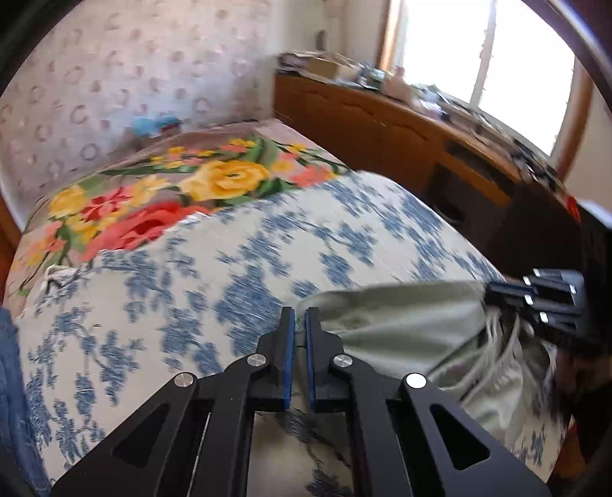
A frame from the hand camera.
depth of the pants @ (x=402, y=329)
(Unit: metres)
about 0.141 m

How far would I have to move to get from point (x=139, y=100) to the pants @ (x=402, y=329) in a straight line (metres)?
about 1.841 m

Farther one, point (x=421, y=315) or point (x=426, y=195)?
point (x=426, y=195)

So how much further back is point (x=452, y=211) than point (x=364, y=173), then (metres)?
about 0.905 m

